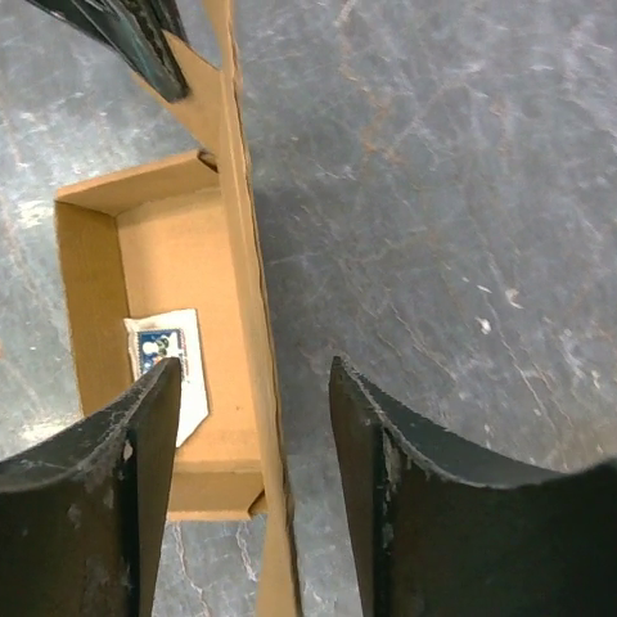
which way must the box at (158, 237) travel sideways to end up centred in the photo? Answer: Right.
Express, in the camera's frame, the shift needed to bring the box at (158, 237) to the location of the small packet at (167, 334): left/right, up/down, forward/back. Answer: Right by 0.2 in / down by 2.3 in / forward by 0.0 in.
